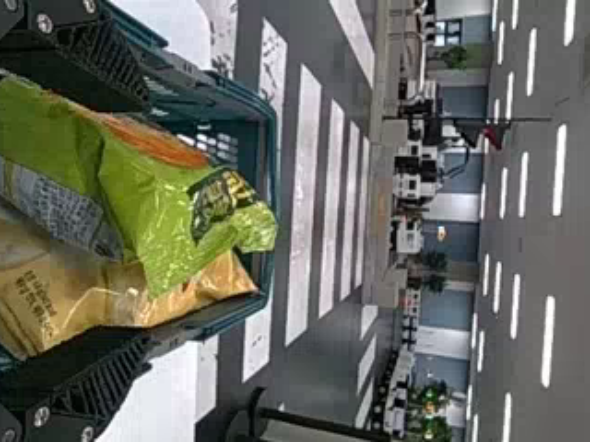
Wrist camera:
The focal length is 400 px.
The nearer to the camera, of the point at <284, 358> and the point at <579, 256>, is the point at <284, 358>.
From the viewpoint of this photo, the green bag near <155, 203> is 0.16 meters away.
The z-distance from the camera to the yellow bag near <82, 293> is 0.21 meters.
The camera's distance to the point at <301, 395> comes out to 3.67 meters.
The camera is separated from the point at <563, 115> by 5.48 meters.
